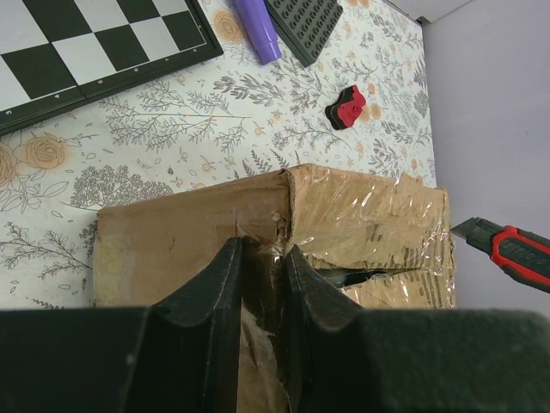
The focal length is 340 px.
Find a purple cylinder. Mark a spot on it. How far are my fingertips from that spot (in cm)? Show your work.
Where the fingertips would meet: pixel (265, 250), depth ≈ 14.9 cm
Purple cylinder: pixel (268, 45), depth ≈ 40.3 cm
Forward = object depth - fingertip depth = 40.3 - 14.9 = 25.4 cm
Right of the fingertips ≈ 0.2 cm
Down from the fingertips ≈ -21.5 cm
Distance = √(forward² + right² + down²) = √(25.4² + 0.2² + (-21.5)²) = 33.3 cm
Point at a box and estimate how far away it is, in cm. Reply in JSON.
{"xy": [350, 219], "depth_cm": 15.9}
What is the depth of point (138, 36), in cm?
30.7
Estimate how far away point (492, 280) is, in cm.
65.8
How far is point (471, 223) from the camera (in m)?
0.225
